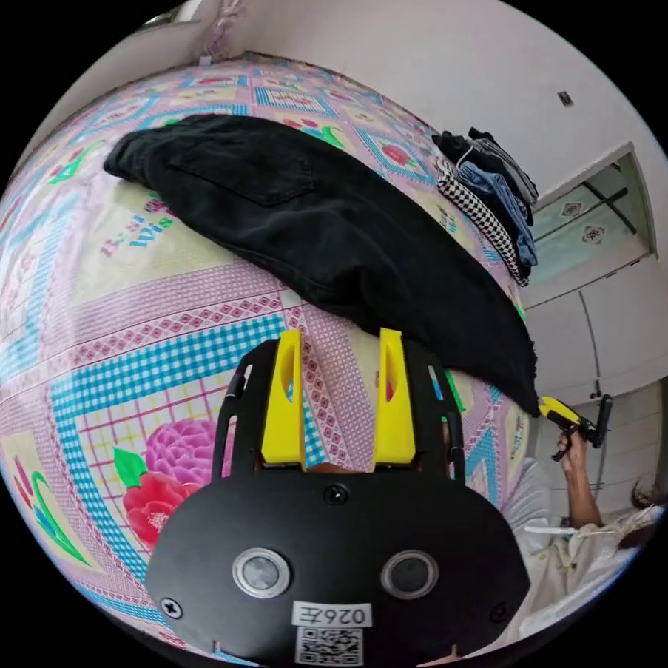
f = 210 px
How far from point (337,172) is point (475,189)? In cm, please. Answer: About 59.3 cm
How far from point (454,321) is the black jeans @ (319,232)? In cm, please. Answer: About 25.0 cm
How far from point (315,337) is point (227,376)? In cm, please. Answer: About 8.9 cm
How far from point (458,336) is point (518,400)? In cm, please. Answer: About 33.0 cm
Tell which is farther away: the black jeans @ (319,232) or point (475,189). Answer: Point (475,189)
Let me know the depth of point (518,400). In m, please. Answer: About 0.385 m
